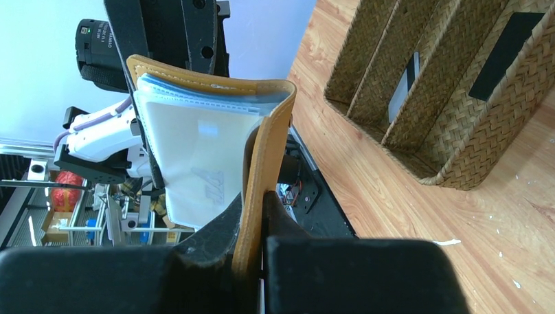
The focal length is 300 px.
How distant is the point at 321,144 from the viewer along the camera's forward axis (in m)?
0.58

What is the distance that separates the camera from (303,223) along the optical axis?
605 mm

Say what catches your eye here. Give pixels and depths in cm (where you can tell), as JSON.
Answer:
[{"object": "striped card", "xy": [411, 71]}, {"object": "black card", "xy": [506, 36], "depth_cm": 29.4}]

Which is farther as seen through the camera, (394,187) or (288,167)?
(288,167)

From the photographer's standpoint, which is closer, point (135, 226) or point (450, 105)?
point (450, 105)

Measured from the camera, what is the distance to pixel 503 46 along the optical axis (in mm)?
295

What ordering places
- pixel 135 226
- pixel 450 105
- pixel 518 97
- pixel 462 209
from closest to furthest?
pixel 518 97, pixel 462 209, pixel 450 105, pixel 135 226

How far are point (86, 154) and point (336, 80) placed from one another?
40.0 centimetres

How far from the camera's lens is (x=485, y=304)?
287mm

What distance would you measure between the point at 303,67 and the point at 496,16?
16.69 inches

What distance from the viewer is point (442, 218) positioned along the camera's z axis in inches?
13.30

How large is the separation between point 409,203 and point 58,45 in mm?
770

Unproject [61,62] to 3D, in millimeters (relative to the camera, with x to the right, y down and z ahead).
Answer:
(-497, -218, 661)

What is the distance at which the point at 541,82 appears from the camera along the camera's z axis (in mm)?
248

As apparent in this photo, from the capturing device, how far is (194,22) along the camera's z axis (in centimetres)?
18.3

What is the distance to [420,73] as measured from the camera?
313 mm

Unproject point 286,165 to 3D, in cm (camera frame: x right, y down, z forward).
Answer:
(1.9, 1.9, 61.7)

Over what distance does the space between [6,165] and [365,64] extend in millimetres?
4283
